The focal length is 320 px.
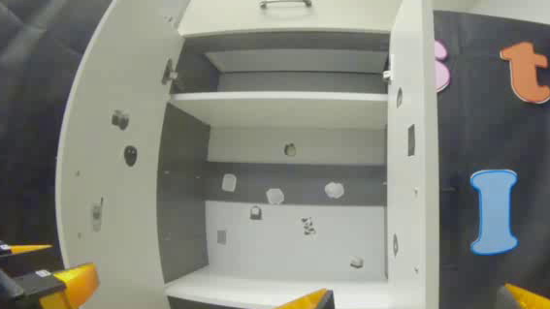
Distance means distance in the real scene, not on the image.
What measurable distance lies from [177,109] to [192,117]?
8.2 cm

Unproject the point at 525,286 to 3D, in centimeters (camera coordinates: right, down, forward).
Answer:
(77.3, 52.2, 69.4)

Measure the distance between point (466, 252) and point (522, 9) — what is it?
1.715 metres

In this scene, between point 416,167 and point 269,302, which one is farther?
point 269,302

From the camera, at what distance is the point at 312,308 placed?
0.127 m

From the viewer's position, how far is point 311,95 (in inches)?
24.15

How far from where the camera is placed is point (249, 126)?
868 millimetres

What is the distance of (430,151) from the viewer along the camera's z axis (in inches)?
10.90

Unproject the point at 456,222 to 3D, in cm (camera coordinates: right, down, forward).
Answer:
(53.7, 24.2, 80.6)

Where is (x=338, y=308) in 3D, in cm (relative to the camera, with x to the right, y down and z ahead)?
(9.0, 32.1, 50.7)

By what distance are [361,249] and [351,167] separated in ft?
0.844

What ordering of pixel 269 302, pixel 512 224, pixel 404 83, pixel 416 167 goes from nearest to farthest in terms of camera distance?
1. pixel 416 167
2. pixel 404 83
3. pixel 269 302
4. pixel 512 224

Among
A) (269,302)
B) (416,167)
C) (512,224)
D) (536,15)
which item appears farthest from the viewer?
(536,15)

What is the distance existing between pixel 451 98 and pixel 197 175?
2.687 ft

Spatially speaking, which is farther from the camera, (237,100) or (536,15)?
(536,15)

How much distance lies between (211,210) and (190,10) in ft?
1.896

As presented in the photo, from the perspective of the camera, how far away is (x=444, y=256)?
2.634ft

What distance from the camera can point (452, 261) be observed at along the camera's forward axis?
31.21 inches

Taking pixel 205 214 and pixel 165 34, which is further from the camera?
pixel 205 214

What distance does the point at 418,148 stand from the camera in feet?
0.990

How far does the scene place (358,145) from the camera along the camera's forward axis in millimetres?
824

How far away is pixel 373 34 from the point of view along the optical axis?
60.7 centimetres

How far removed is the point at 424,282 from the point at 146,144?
54.4 cm
